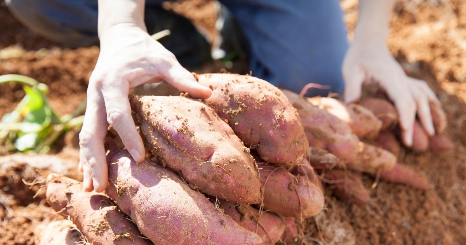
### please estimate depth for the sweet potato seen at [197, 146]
0.503 m

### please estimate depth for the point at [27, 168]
0.661 m

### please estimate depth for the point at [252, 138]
0.553 m

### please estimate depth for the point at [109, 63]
0.532 m

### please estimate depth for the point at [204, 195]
0.518 m

